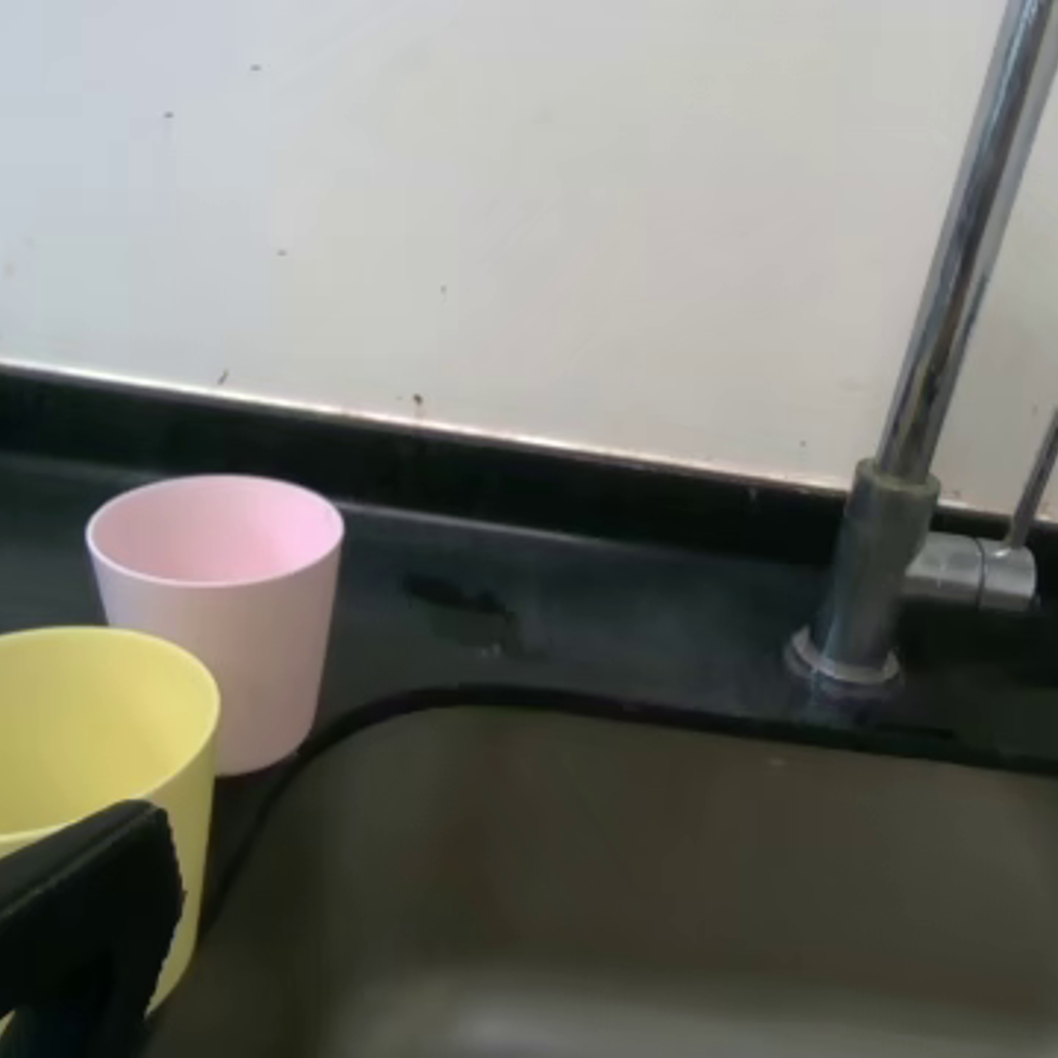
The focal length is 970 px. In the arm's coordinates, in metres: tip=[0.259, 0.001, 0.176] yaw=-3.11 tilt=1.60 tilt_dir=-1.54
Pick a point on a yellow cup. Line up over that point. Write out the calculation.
Yellow cup: pixel (24, 780)
Where the gripper would land: below the image
Error right in the image ≈ -0.149 m
Error up in the image ≈ 0.119 m
Image right, in the arm's axes = (cos(yaw), sin(yaw)) = (cos(-3.11), sin(-3.11)) = (-1.000, -0.032)
Image up, in the arm's axes = (-sin(yaw), cos(yaw)) = (0.032, -1.000)
Move = error right · image right + error up · image up = -0.149 · (-1.000, -0.032) + 0.119 · (0.032, -1.000) = (0.153, -0.114) m
New position = tip + move = (0.259, 0.001) + (0.153, -0.114) = (0.412, -0.113) m
Distance to move = √(0.153² + (-0.114)²) = 0.191 m
Lined up before the move (within 0.02 m)? 0.191 ≥ 0.02, so no
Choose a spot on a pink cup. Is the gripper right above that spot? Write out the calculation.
Pink cup: pixel (224, 601)
Where the gripper would land: below the image
Error right in the image ≈ -0.117 m
Error up in the image ≈ 0.170 m
Image right, in the arm's axes = (cos(yaw), sin(yaw)) = (cos(-3.11), sin(-3.11)) = (-1.000, -0.032)
Image up, in the arm's axes = (-sin(yaw), cos(yaw)) = (0.032, -1.000)
Move = error right · image right + error up · image up = -0.117 · (-1.000, -0.032) + 0.170 · (0.032, -1.000) = (0.122, -0.166) m
New position = tip + move = (0.259, 0.001) + (0.122, -0.166) = (0.381, -0.165) m
Distance to move = √(0.122² + (-0.166)²) = 0.206 m
Lined up (within 0.02 m)? 0.206 ≥ 0.02, so no
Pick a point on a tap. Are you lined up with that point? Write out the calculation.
Tap: pixel (927, 383)
Where the gripper would land: below the image
Error right in the image ≈ 0.111 m
Error up in the image ≈ 0.299 m
Image right, in the arm's axes = (cos(yaw), sin(yaw)) = (cos(-3.11), sin(-3.11)) = (-1.000, -0.032)
Image up, in the arm's axes = (-sin(yaw), cos(yaw)) = (0.032, -1.000)
Move = error right · image right + error up · image up = 0.111 · (-1.000, -0.032) + 0.299 · (0.032, -1.000) = (-0.101, -0.303) m
New position = tip + move = (0.259, 0.001) + (-0.101, -0.303) = (0.158, -0.302) m
Distance to move = √((-0.101)² + (-0.303)²) = 0.319 m
Lined up (within 0.02 m)? 0.319 ≥ 0.02, so no
